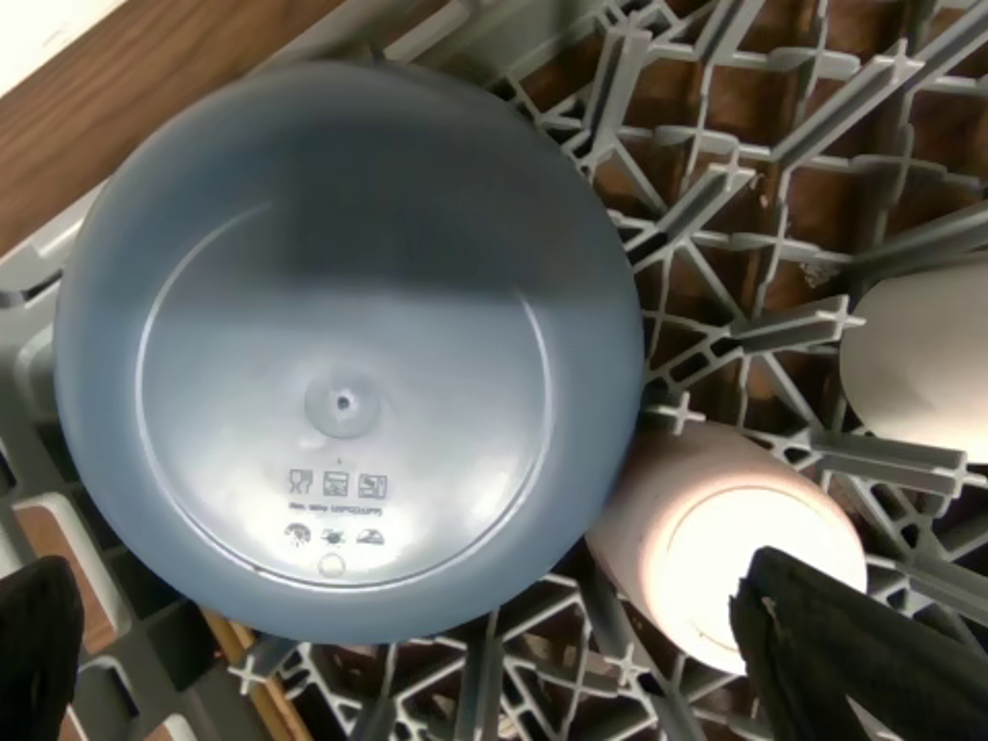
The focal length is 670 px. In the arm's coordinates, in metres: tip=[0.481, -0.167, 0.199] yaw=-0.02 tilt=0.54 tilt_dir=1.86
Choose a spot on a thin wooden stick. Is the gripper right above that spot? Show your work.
Thin wooden stick: pixel (278, 702)
Where the gripper would land: (461, 515)
Error right in the image ≈ -0.084 m
Error up in the image ≈ -0.093 m
Image right, in the arm's axes = (cos(yaw), sin(yaw)) = (cos(-0.02), sin(-0.02)) = (1.000, -0.020)
Image up, in the arm's axes = (-sin(yaw), cos(yaw)) = (0.020, 1.000)
Move = error right * image right + error up * image up = -0.084 * (1.000, -0.020) + (-0.093) * (0.020, 1.000) = (-0.086, -0.091) m
Target = tip + move = (0.481, -0.167) + (-0.086, -0.091) = (0.395, -0.258) m
Length of the move = sqrt((-0.086)^2 + (-0.091)^2) = 0.125 m
Lined up (within 0.02 m)? 0.125 >= 0.02, so no
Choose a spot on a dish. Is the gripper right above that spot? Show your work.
Dish: pixel (342, 353)
Where the gripper would land: (461, 515)
Error right in the image ≈ -0.032 m
Error up in the image ≈ 0.046 m
Image right, in the arm's axes = (cos(yaw), sin(yaw)) = (cos(-0.02), sin(-0.02)) = (1.000, -0.020)
Image up, in the arm's axes = (-sin(yaw), cos(yaw)) = (0.020, 1.000)
Move = error right * image right + error up * image up = -0.032 * (1.000, -0.020) + 0.046 * (0.020, 1.000) = (-0.031, 0.047) m
Target = tip + move = (0.481, -0.167) + (-0.031, 0.047) = (0.450, -0.120) m
Length of the move = sqrt((-0.031)^2 + 0.047^2) = 0.056 m
Lined up (within 0.02 m)? 0.056 >= 0.02, so no
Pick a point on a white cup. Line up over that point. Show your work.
White cup: pixel (962, 353)
Where the gripper would land: (461, 515)
Error right in the image ≈ 0.143 m
Error up in the image ≈ 0.049 m
Image right, in the arm's axes = (cos(yaw), sin(yaw)) = (cos(-0.02), sin(-0.02)) = (1.000, -0.020)
Image up, in the arm's axes = (-sin(yaw), cos(yaw)) = (0.020, 1.000)
Move = error right * image right + error up * image up = 0.143 * (1.000, -0.020) + 0.049 * (0.020, 1.000) = (0.144, 0.046) m
Target = tip + move = (0.481, -0.167) + (0.144, 0.046) = (0.625, -0.121) m
Length of the move = sqrt(0.144^2 + 0.046^2) = 0.151 m
Lined up to begin with (within 0.02 m)? 0.151 >= 0.02, so no
